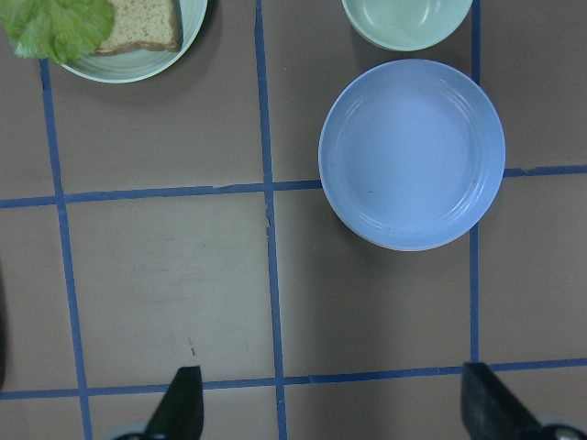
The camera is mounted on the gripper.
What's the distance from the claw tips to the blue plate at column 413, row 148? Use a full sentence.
The blue plate sits 37.6 cm from the gripper's fingertips.
